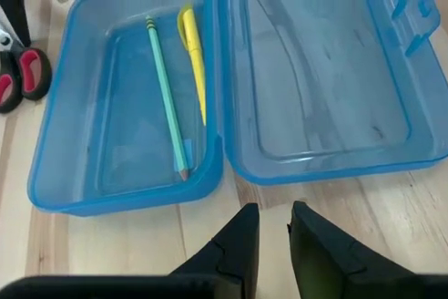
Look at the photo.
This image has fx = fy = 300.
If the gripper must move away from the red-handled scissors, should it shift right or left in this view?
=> right
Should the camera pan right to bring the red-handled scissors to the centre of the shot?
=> no
